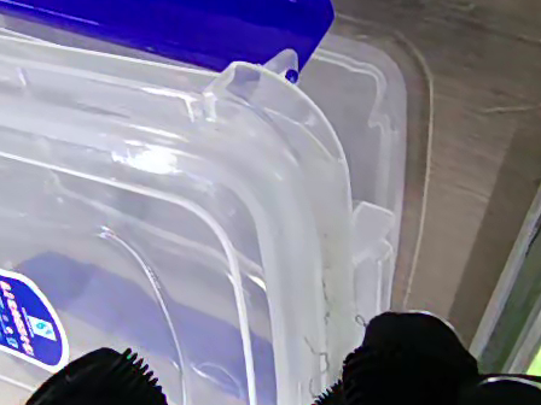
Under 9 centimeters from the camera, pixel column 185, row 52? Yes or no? No.
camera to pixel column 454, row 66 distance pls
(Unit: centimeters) The depth is 17.6 centimeters.
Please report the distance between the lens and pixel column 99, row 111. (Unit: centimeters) I'd estimate 13.9 centimeters.
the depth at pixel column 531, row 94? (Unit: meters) The camera is 0.169 meters from pixel column 531, row 94.
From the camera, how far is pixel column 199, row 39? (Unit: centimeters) That's 16.2 centimeters.
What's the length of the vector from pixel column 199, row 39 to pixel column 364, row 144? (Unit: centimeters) Just about 5.8 centimeters.
